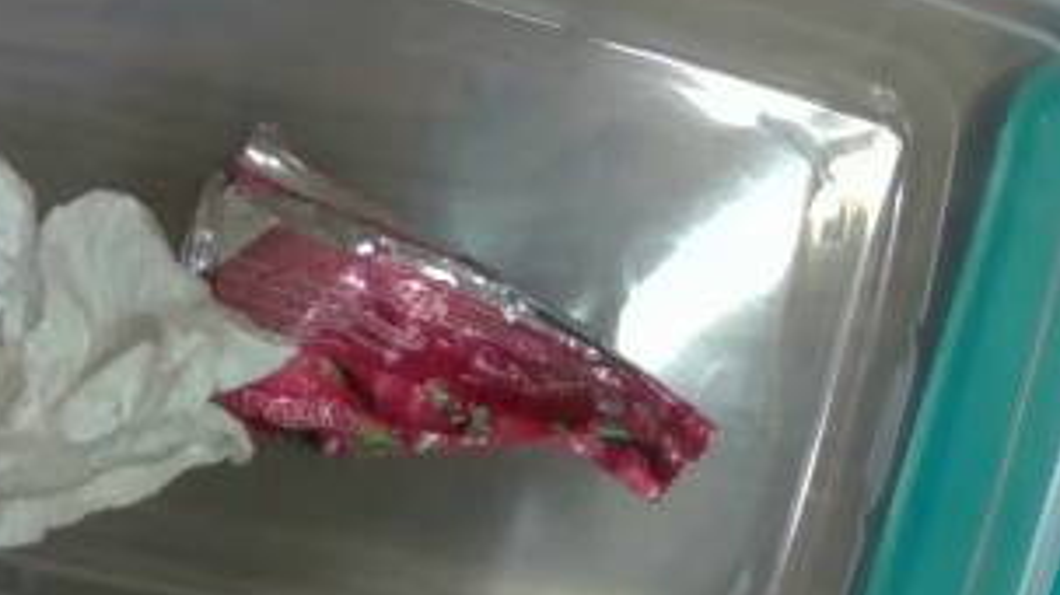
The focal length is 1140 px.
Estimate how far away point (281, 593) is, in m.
0.296
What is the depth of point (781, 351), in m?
0.303
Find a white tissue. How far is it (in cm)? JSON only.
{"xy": [68, 348], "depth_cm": 23.8}
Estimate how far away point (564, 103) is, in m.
0.288
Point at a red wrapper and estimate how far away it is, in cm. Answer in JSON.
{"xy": [442, 365], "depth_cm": 25.9}
